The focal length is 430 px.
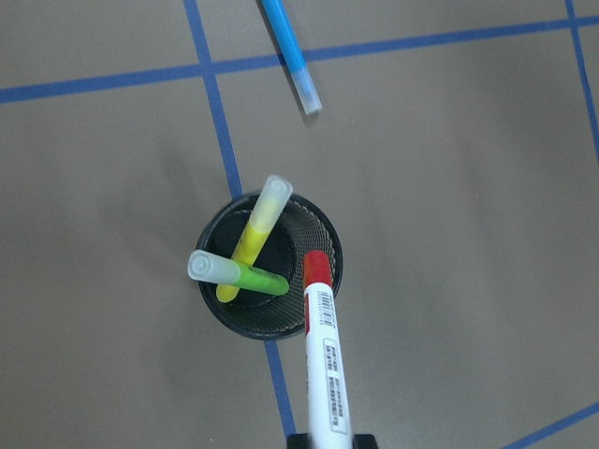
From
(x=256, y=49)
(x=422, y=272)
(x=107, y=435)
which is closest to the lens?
(x=107, y=435)

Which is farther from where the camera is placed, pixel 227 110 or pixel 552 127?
pixel 552 127

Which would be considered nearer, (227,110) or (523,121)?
(227,110)

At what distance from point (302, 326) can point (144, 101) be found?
0.684 feet

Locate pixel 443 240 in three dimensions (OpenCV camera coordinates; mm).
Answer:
(134, 14, 406)

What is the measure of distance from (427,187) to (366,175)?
62 millimetres

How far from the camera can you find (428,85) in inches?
16.03

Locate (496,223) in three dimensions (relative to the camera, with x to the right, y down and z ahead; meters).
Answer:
(0.192, -0.003, 0.424)

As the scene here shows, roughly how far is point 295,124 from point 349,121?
0.050 m

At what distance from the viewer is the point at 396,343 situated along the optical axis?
388mm

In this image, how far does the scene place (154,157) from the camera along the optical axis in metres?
0.335

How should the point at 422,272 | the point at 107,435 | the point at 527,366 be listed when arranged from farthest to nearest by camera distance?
the point at 527,366
the point at 422,272
the point at 107,435

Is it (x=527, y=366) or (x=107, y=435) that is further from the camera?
(x=527, y=366)

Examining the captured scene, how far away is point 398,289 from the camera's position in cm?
39.1

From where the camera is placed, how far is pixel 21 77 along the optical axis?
0.311 m

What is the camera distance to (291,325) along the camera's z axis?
295mm

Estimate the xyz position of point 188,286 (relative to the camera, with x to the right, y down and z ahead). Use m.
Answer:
(-0.087, 0.047, 0.339)

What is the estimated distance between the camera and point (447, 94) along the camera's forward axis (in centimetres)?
41.3

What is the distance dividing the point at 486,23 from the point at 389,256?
253 millimetres

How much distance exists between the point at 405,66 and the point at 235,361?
0.986 feet

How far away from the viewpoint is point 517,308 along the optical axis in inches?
16.84

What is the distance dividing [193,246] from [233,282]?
3.62 inches

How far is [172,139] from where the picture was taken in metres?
0.339
